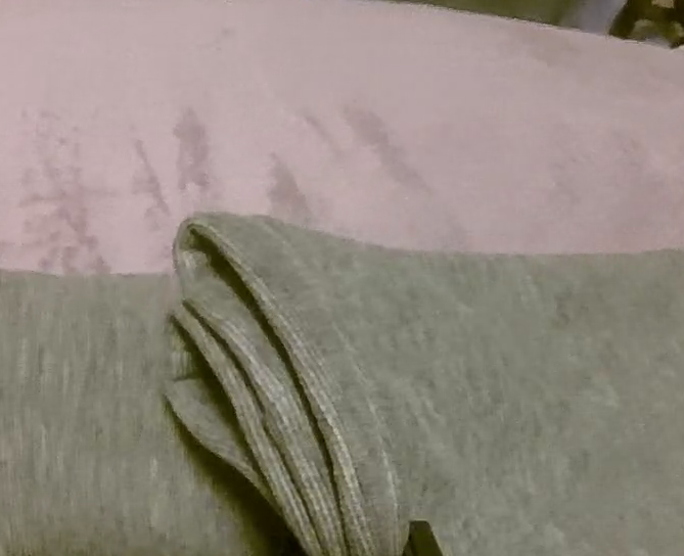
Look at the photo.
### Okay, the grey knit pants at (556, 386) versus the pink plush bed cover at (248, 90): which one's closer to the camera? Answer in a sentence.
In this photo, of the grey knit pants at (556, 386) and the pink plush bed cover at (248, 90), the one closer to the camera is the grey knit pants.

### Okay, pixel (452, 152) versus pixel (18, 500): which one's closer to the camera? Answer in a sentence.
In this photo, of pixel (452, 152) and pixel (18, 500), the one closer to the camera is pixel (18, 500).

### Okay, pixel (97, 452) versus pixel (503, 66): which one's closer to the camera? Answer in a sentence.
In this photo, of pixel (97, 452) and pixel (503, 66), the one closer to the camera is pixel (97, 452).

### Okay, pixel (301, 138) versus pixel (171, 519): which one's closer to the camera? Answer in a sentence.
In this photo, of pixel (301, 138) and pixel (171, 519), the one closer to the camera is pixel (171, 519).

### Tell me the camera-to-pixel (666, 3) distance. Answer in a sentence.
The estimated depth of pixel (666, 3) from the camera is 0.94 m.

